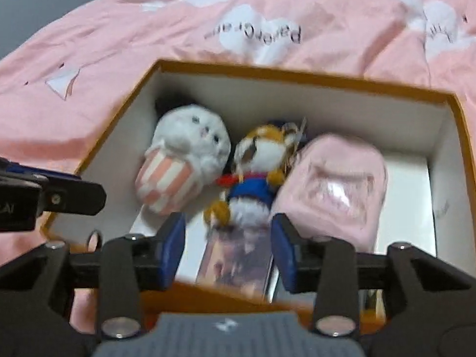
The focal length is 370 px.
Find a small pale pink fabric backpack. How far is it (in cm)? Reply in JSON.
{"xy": [333, 190], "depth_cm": 31.6}
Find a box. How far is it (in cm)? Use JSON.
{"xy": [431, 208], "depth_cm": 31.4}
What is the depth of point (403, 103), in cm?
32.5
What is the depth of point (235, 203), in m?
0.326
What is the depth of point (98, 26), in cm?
65.3
